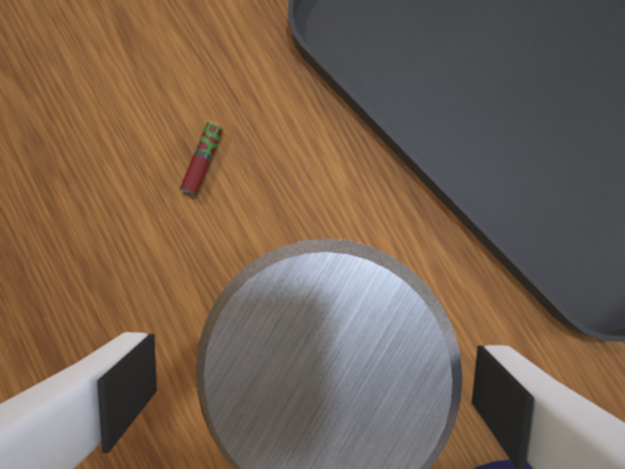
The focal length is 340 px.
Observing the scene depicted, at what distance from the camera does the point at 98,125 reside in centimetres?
22.0

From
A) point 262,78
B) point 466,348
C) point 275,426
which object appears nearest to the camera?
point 275,426

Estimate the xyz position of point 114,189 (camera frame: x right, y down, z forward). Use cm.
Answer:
(-12.4, -2.8, 21.6)

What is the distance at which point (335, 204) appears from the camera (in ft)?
0.674

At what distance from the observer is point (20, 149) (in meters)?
0.222

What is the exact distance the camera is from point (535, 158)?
0.196 m

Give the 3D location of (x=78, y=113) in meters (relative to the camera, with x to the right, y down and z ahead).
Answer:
(-0.150, -0.078, 0.221)

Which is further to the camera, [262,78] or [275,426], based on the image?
[262,78]

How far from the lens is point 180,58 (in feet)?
0.719

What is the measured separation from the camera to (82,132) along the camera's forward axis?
22.0cm

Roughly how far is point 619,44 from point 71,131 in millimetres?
335

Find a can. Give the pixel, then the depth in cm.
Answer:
(328, 362), 9.2 cm

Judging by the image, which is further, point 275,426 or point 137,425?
point 137,425

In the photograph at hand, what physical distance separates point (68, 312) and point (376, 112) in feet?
0.733

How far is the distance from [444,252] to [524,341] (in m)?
0.065

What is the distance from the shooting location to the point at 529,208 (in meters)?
0.195

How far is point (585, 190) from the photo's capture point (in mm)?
193

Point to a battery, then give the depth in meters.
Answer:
[201, 158], 0.203 meters

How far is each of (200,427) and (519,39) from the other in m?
0.294

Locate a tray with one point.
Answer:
[499,127]
